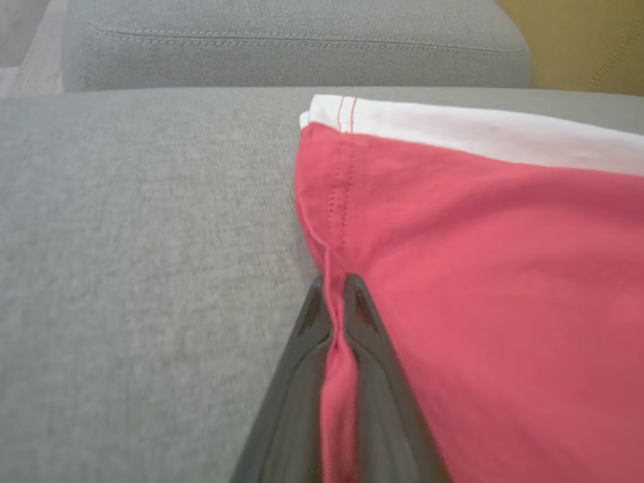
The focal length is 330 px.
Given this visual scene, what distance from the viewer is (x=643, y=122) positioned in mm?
225

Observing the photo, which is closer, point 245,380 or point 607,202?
point 245,380

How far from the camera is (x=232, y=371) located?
0.085 metres

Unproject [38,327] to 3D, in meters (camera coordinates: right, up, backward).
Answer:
(-0.076, -0.023, -0.087)

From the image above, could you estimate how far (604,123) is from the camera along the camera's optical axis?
0.710 feet

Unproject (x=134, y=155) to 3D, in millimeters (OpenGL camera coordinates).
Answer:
(-75, 34, -134)

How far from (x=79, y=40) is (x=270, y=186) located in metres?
0.296

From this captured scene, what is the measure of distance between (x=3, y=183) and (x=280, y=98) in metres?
0.120

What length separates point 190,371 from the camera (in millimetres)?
84

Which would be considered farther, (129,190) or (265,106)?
(265,106)

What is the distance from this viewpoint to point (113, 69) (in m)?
0.293

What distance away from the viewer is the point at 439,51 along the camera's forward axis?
36.8 cm

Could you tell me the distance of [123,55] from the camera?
11.41 inches

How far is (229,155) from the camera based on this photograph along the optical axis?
0.139m

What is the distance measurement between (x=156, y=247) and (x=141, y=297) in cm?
1.8

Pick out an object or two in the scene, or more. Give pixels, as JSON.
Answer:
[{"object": "stitched hem", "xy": [337, 175]}]

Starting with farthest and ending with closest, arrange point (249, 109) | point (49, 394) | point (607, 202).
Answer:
1. point (249, 109)
2. point (607, 202)
3. point (49, 394)

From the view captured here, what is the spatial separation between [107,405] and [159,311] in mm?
26
